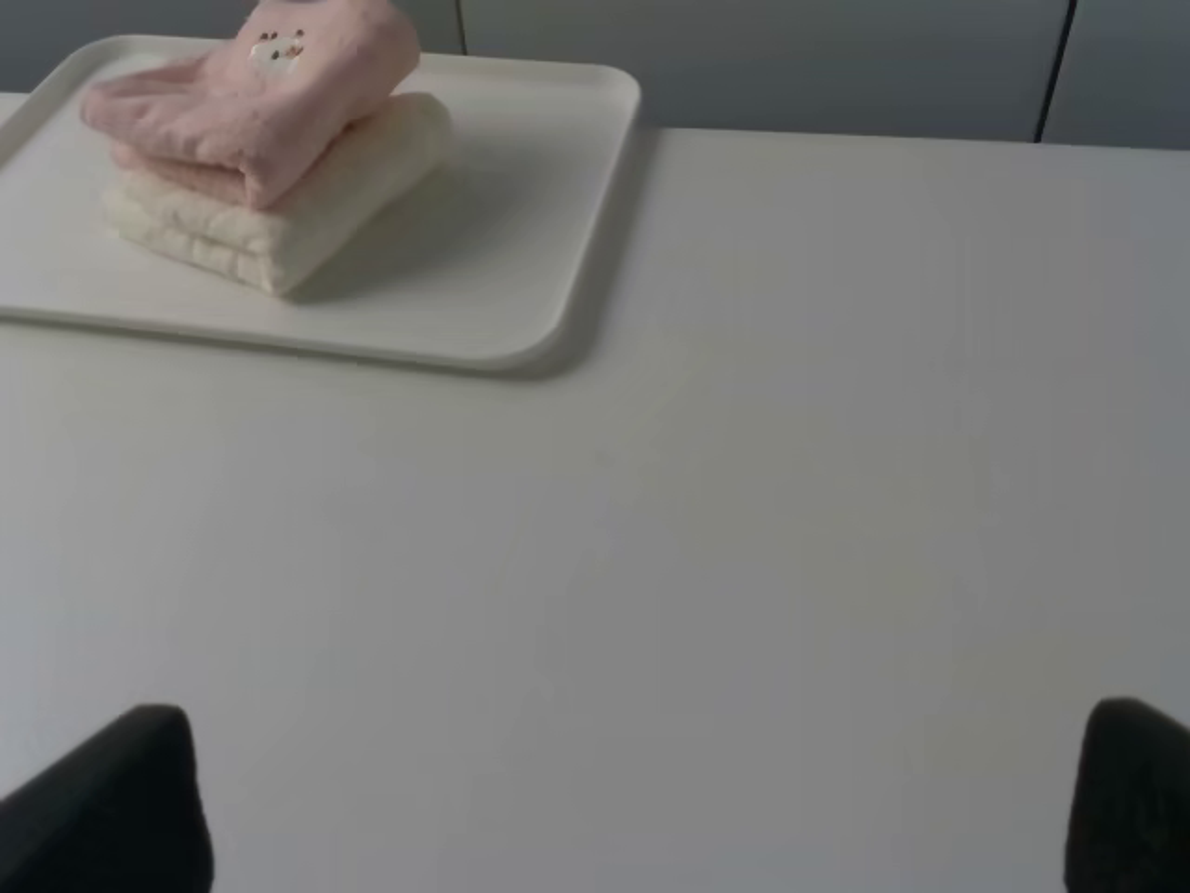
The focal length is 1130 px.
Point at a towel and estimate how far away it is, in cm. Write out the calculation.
Pixel: (266, 250)
Endpoints: (150, 248), (432, 168)
Size in pixels = √((432 - 150)² + (248 - 168)²) = 293 px
Actual size ≈ 14.6 cm
Distance from the camera = focal length × actual size / size in pixels = 1130 × 14.6 / 293 = 56.3 cm
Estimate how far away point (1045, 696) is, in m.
0.402
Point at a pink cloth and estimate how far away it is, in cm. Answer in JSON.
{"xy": [229, 121], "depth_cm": 50.8}
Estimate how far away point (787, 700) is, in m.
0.402
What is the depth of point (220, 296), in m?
0.545
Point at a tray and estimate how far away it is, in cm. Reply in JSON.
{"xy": [460, 278], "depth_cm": 55.1}
